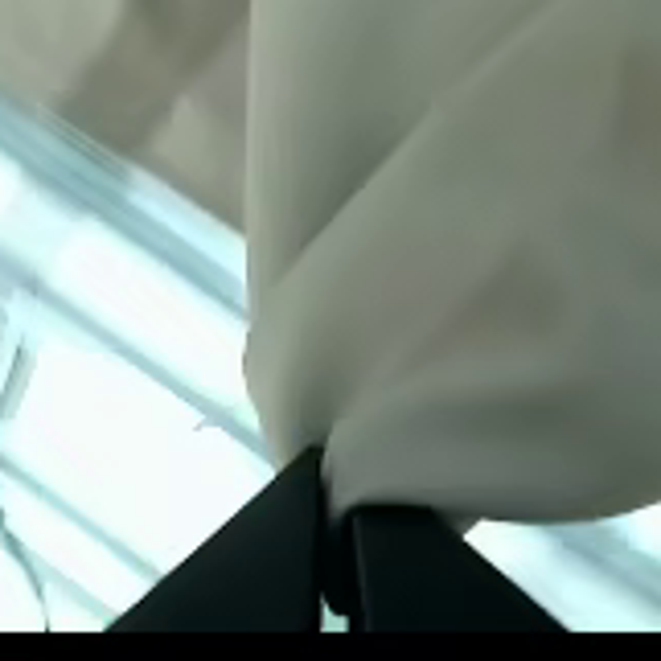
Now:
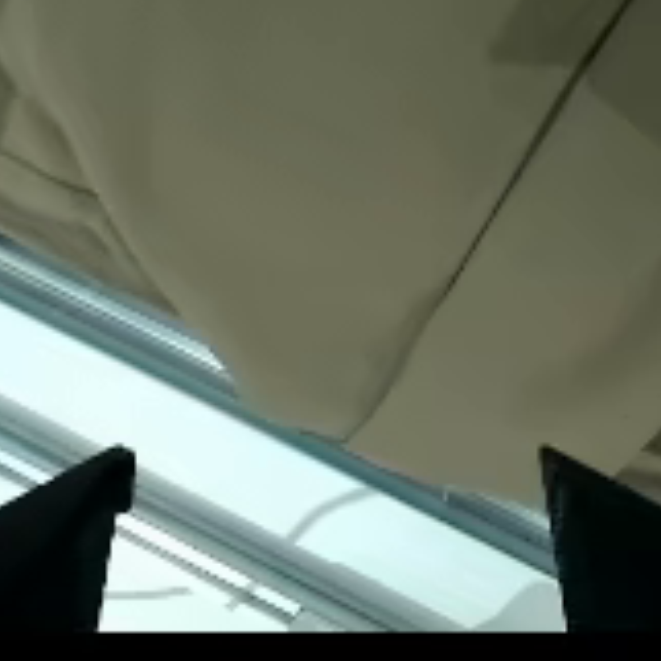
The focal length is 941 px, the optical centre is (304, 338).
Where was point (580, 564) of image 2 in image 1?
on the gripper
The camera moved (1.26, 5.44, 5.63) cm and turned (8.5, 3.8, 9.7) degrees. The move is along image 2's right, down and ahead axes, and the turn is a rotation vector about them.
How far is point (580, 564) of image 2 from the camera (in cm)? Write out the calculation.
In image 1: it moves with the camera, so can't triangulate
Depth ≈ 15.0 cm
